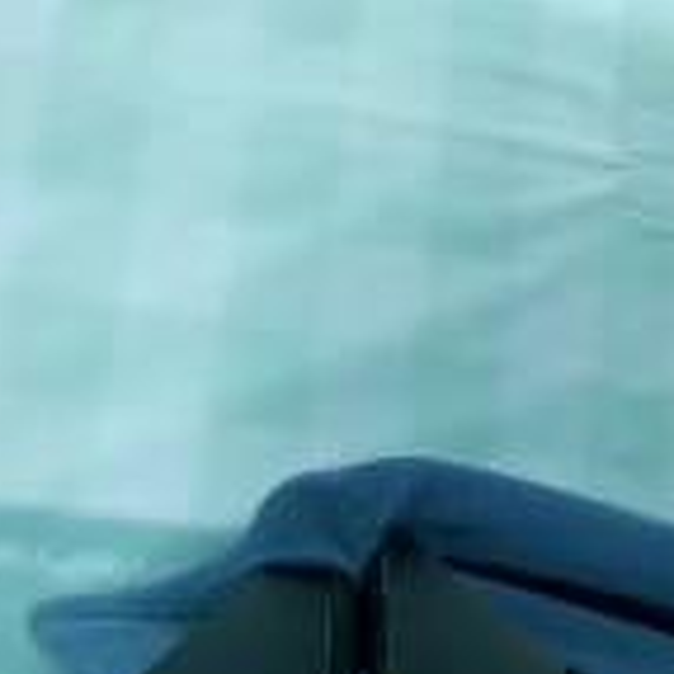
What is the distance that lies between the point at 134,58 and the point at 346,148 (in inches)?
3.48

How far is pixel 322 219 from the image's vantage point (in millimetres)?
449

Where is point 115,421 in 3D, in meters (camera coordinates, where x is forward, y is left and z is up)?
(0.422, 0.082, -0.032)

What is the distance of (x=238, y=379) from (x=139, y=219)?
71 millimetres

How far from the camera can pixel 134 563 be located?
41.5cm

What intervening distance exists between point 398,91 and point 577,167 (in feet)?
0.265

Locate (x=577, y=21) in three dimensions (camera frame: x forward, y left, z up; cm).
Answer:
(48.6, -10.3, 13.5)

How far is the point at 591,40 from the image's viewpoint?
1.594 ft

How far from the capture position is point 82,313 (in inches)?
16.77

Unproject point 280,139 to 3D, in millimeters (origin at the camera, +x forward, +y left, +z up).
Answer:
(449, 22, 78)

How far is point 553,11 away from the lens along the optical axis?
19.05 inches

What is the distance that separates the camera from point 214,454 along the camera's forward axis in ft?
1.401

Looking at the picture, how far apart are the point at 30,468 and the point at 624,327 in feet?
0.790

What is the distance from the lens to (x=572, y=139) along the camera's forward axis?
0.475 metres

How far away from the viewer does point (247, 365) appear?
0.435m

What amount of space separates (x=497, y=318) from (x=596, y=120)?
0.098 meters

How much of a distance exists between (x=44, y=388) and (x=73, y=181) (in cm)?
7.9

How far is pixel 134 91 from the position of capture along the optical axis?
441 millimetres
